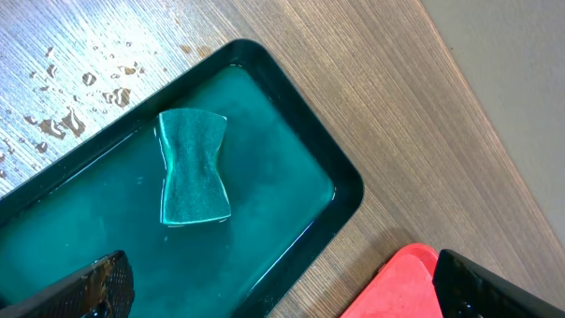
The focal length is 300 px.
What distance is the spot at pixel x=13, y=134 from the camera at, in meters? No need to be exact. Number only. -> 0.22
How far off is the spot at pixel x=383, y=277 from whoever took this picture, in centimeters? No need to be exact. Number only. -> 33
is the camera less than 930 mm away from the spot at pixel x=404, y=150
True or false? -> True.
